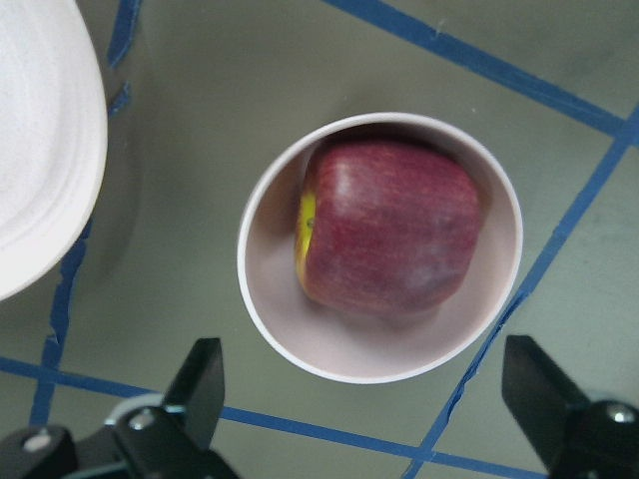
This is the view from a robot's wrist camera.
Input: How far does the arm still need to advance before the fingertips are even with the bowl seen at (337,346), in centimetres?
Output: 6.3 cm
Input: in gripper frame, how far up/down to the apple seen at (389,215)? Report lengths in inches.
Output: up 1.6 in
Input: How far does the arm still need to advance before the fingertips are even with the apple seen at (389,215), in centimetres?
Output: 3.4 cm
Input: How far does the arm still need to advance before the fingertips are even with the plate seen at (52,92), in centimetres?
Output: 5.7 cm
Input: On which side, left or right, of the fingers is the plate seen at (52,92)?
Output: left
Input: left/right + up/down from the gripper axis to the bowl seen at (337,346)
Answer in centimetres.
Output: left 0.8 cm, down 2.8 cm
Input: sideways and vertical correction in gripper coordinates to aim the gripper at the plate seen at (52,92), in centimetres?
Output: left 13.0 cm, up 9.1 cm
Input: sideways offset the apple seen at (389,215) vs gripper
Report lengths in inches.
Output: right 0.5 in
